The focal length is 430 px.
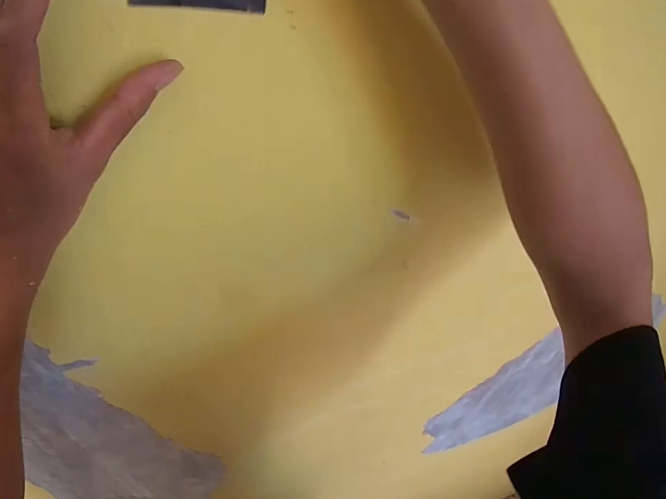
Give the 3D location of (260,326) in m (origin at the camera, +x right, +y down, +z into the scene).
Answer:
(-0.053, 0.056, 0.310)

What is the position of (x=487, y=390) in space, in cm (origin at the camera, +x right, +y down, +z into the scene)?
(21.8, 18.6, 54.2)

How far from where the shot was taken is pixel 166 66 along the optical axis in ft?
0.540

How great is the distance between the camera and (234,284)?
279 millimetres

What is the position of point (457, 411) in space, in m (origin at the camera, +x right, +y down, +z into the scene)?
(0.183, 0.222, 0.562)

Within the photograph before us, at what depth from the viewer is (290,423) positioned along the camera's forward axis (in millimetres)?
434

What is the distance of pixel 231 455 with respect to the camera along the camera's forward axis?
0.468 m

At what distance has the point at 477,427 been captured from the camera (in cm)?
63.8

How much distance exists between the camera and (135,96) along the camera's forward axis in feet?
0.531

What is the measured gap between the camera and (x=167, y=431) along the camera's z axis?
1.307ft

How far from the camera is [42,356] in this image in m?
0.280

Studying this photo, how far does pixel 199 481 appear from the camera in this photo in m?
0.513
